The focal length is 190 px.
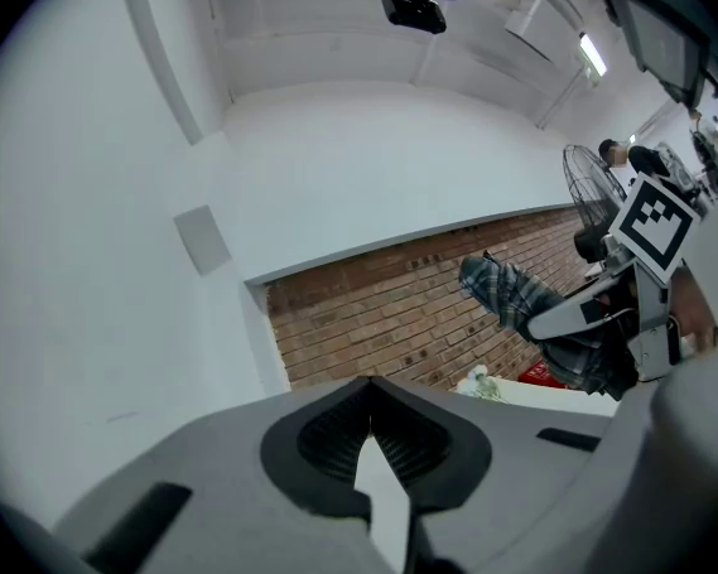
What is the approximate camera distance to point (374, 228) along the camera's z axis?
2.594 feet

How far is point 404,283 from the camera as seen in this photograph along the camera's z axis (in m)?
0.91

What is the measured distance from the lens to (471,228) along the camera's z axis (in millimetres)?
1043

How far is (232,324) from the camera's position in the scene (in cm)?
58.3

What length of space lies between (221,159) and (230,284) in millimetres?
578

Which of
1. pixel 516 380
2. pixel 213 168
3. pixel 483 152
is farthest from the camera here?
pixel 483 152

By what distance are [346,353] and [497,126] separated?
2.48 meters

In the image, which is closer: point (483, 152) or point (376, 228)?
point (376, 228)

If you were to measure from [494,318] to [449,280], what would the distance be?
33.6 centimetres

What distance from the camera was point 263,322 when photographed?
2.467 ft

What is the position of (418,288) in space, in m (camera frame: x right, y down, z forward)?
(0.290, 0.007, 0.905)

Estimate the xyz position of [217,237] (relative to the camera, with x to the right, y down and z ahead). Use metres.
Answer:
(-0.500, -0.172, 0.579)

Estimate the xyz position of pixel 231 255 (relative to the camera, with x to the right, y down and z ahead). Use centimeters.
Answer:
(-47.9, -11.7, 63.9)

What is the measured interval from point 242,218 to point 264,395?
27.81 inches

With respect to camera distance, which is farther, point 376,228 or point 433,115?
point 433,115

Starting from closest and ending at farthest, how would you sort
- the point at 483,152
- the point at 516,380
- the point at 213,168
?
the point at 213,168 → the point at 516,380 → the point at 483,152

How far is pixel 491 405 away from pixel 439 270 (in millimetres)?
960

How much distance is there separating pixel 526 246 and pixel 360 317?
128.8cm

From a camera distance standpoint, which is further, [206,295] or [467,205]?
[467,205]

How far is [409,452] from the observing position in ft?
0.23

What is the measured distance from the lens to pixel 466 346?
844 mm

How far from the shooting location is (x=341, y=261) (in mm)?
903

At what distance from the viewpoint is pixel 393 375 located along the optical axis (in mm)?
783
